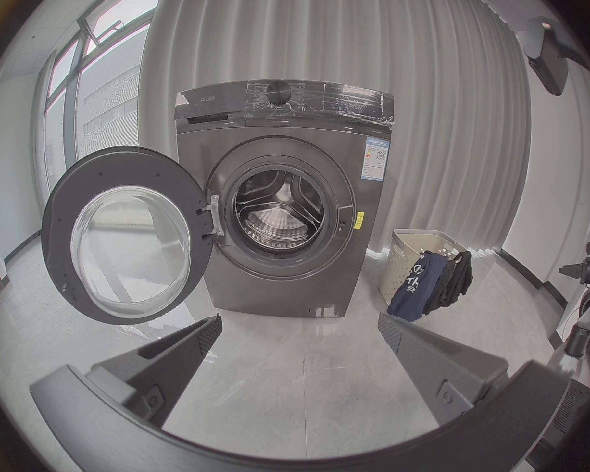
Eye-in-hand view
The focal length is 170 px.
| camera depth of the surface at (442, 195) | 97.6 cm |
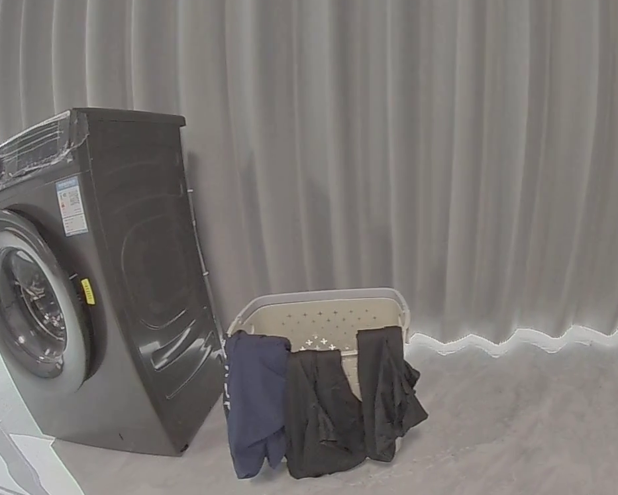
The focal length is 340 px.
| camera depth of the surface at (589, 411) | 68.2 cm |
